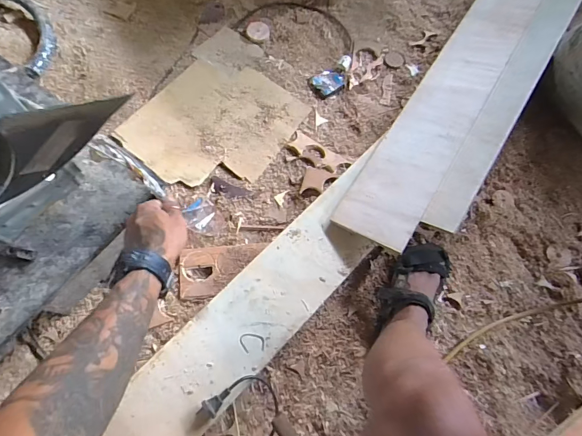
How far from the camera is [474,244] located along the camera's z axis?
0.837 m

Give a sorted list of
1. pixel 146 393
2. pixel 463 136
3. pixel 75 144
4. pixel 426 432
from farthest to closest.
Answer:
pixel 463 136
pixel 146 393
pixel 75 144
pixel 426 432

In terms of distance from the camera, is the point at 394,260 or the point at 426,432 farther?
the point at 394,260

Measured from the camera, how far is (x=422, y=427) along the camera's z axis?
10.62 inches

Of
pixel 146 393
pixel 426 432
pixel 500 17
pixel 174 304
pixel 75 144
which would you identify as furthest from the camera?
pixel 500 17

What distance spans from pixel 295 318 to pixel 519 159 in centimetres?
70.2

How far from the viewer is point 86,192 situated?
20.85 inches

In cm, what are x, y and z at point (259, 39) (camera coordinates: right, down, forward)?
(-9.2, -52.4, 107.8)

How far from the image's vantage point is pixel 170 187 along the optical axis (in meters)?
0.882

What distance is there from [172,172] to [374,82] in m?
0.604

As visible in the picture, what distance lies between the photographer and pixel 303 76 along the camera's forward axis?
103.4 centimetres

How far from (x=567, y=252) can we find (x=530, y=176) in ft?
0.673

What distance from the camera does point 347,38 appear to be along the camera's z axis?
109.5 cm

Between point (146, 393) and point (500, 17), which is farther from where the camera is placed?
point (500, 17)

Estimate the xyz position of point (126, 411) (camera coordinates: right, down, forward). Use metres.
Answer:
(-0.296, 0.347, 0.678)

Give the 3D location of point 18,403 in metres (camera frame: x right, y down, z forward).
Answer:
(-0.195, 0.133, 0.271)

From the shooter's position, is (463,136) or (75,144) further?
(463,136)

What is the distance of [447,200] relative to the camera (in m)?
0.783

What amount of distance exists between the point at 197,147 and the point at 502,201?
74.5cm

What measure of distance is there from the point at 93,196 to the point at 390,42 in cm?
95.9

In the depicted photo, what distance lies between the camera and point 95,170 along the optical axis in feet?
1.787

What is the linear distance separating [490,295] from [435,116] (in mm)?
441

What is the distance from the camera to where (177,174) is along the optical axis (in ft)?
2.929
